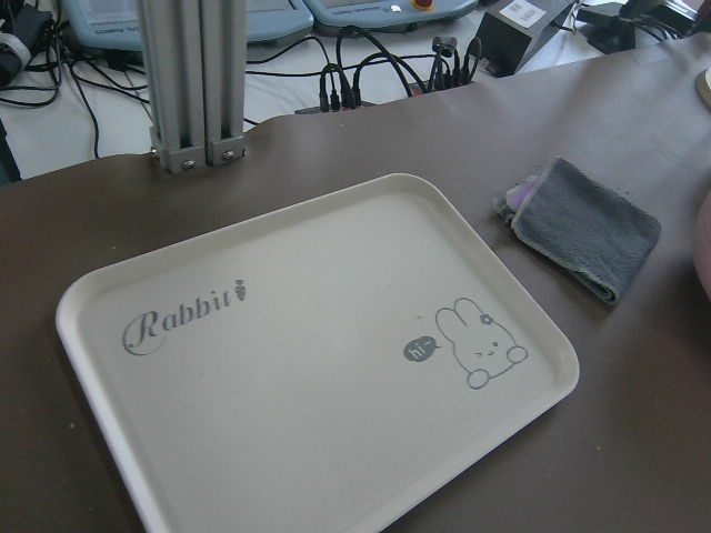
The spot at column 306, row 280 has a depth from the camera of 0.377 m.
Seen from the camera, the spot at column 320, row 138 lies at a depth of 0.466 m.
Measured point to point, the spot at column 608, row 31 and the spot at column 320, row 138 are 0.730 m apart.
The camera is separated from the spot at column 120, row 423 by 0.292 m.
Going straight from the spot at column 580, row 281 to the spot at column 120, row 423 covers 0.365 m.
The spot at column 306, row 280 and the spot at column 6, row 78 sit about 0.429 m from each other.
